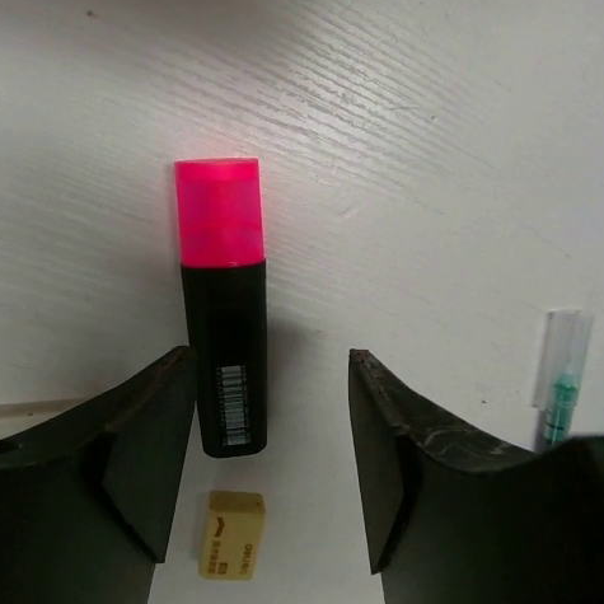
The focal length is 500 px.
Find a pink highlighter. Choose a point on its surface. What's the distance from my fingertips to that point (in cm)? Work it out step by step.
Where the fingertips would meet: at (270, 359), depth ≈ 14.9 cm
Pink highlighter: at (216, 190), depth ≈ 15.1 cm
Ahead = object depth − fingertip depth = 15.1 − 14.9 = 0.2 cm
Right of the fingertips ≈ -1.6 cm
Down from the fingertips ≈ -5.1 cm
Distance = √(ahead² + right² + down²) = √(0.2² + (-1.6)² + (-5.1)²) = 5.3 cm
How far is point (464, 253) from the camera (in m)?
0.187
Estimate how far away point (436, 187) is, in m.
0.177
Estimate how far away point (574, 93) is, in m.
0.176
